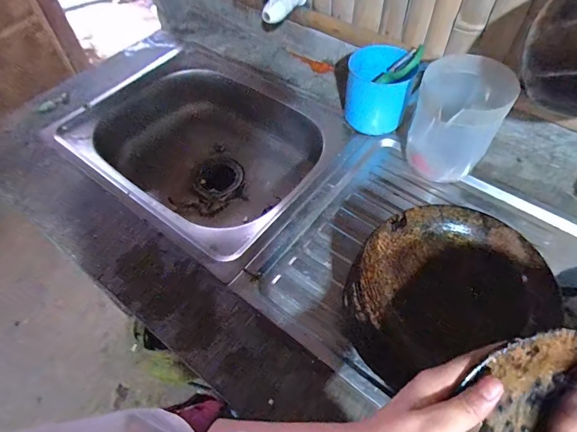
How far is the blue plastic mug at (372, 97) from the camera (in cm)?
65.2
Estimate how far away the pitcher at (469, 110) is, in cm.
56.8
